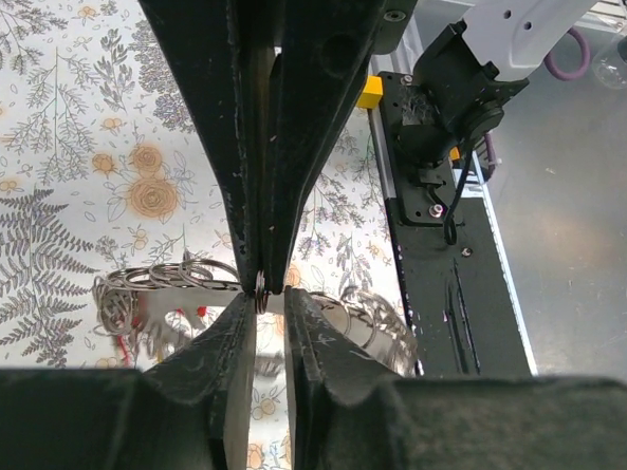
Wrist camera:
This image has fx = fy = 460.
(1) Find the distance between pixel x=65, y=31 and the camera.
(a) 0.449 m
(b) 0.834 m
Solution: (a)
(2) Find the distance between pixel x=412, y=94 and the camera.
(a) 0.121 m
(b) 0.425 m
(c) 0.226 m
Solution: (b)
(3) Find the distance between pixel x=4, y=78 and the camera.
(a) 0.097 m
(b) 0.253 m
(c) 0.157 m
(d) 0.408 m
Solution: (d)
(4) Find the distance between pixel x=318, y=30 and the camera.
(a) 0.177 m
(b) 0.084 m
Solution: (b)
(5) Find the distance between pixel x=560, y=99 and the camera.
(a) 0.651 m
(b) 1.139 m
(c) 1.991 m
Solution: (a)
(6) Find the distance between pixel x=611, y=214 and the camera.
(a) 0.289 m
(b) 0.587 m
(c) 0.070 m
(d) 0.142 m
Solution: (b)
